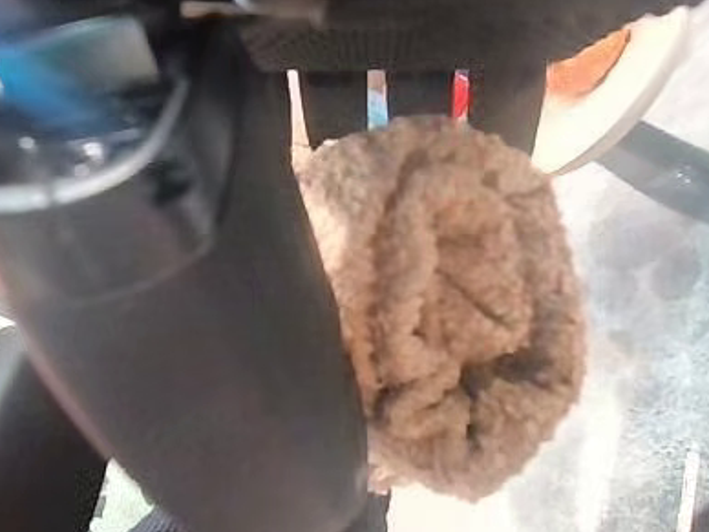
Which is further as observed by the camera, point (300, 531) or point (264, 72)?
point (300, 531)

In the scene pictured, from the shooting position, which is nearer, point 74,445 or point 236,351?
point 236,351

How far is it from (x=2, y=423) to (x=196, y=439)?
0.095 m

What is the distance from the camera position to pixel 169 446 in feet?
0.240

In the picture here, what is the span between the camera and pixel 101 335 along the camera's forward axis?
6.2cm

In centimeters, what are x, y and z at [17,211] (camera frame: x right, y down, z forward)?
(-3.2, -0.5, 5.2)

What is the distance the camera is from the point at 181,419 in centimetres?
7.1

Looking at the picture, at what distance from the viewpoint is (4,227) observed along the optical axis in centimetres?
5.4

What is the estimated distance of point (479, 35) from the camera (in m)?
0.062

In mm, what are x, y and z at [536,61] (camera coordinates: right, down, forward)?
(23, -26, 68)

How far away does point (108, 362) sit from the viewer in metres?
0.065

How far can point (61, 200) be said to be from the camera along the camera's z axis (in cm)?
5.2

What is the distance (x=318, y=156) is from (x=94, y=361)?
0.041 m

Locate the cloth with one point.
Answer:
(450,297)

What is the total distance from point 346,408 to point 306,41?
0.049 meters

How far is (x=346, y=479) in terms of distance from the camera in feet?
0.273

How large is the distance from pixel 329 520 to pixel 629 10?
0.259 ft

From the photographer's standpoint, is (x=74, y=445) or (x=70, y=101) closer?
(x=70, y=101)
